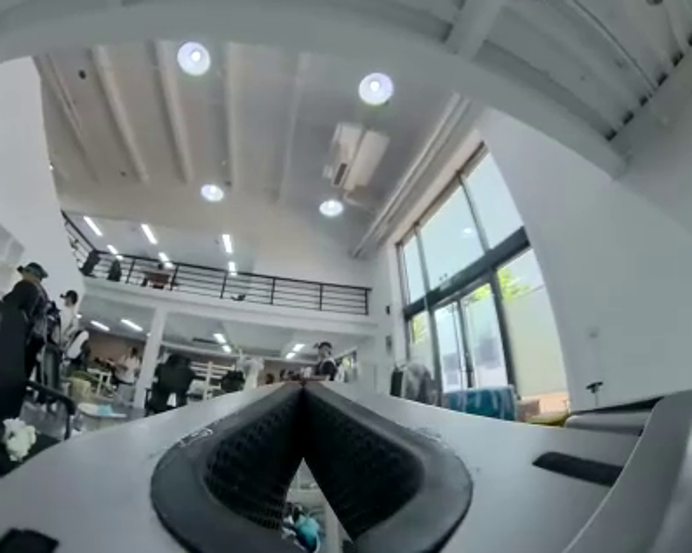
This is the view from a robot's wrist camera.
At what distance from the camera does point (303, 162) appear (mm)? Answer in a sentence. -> The camera sees point (303, 162) at a depth of 5642 mm.
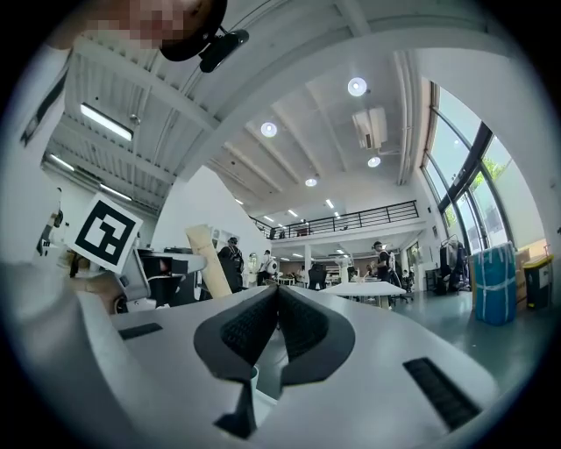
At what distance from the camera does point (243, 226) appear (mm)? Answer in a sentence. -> The camera sees point (243, 226) at a depth of 4461 mm.
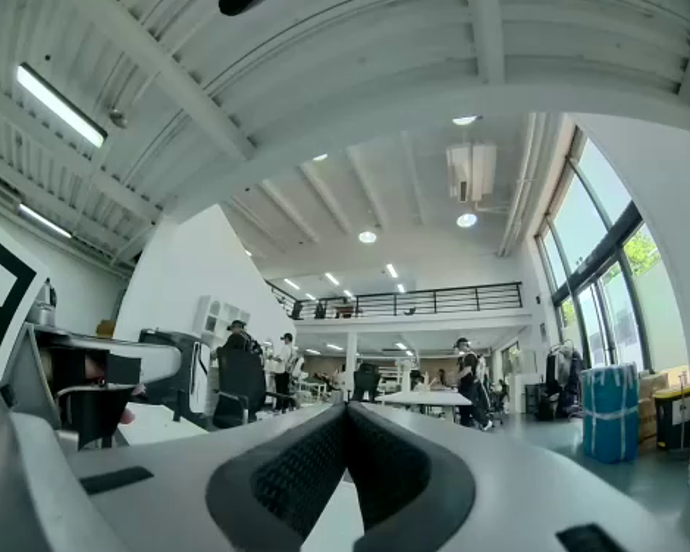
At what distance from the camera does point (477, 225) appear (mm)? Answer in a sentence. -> The camera sees point (477, 225) at a depth of 6117 mm.
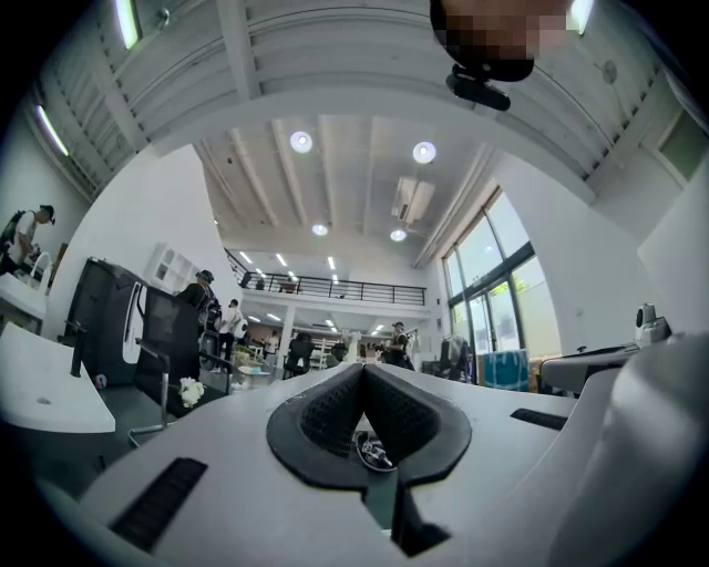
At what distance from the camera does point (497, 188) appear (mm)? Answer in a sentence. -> The camera sees point (497, 188) at a depth of 2908 mm.
